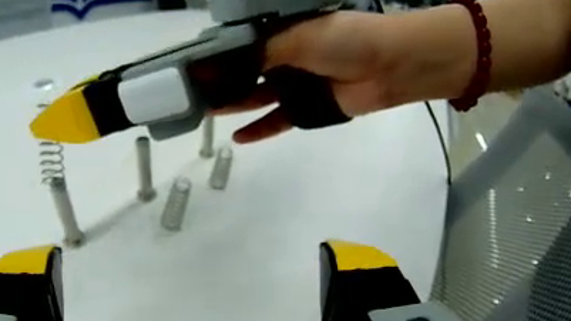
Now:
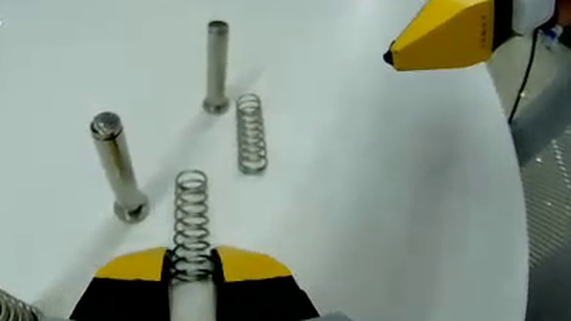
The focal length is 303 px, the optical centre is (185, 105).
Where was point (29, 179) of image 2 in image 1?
[89, 174]
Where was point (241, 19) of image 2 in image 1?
hidden
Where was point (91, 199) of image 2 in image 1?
[125, 187]
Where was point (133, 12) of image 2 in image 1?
hidden
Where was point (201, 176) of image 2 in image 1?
[188, 185]
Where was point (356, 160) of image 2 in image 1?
[287, 190]
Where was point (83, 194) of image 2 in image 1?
[120, 185]
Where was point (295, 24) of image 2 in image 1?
hidden
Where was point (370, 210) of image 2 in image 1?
[287, 216]
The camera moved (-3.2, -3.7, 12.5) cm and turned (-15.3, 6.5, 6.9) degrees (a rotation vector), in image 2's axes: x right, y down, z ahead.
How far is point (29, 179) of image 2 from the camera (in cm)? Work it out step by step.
Same point in image 1: (89, 174)
Lens distortion: too large to triangulate
Depth: about 15.3 cm
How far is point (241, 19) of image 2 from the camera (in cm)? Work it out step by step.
Same point in image 1: hidden, so can't triangulate
Depth: about 30.2 cm
